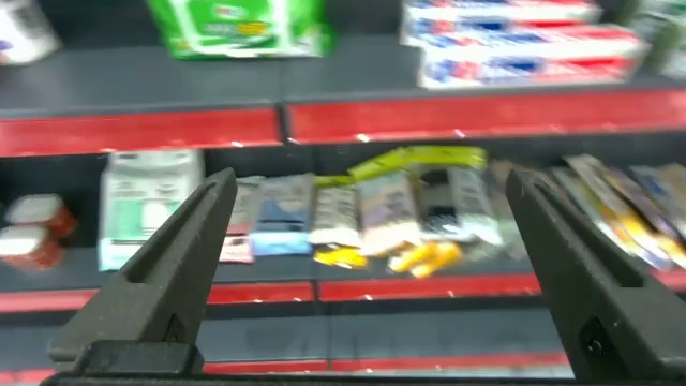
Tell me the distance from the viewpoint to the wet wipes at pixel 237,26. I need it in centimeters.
39.1cm.

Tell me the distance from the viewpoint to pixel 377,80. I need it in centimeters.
38.3cm.

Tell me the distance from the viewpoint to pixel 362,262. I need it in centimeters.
69.6cm.

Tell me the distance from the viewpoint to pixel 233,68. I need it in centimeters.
42.2cm.

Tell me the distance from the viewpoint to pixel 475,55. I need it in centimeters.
34.5cm.

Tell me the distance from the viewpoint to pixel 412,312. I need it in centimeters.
101.3cm.

